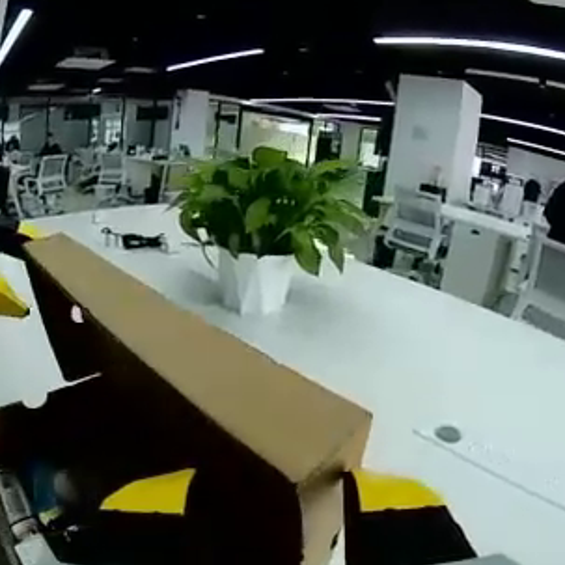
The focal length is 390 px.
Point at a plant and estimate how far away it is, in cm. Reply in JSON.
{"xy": [258, 206], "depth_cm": 61.4}
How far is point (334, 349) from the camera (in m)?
0.671
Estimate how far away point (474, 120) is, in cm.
493.1
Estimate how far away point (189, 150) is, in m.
6.266
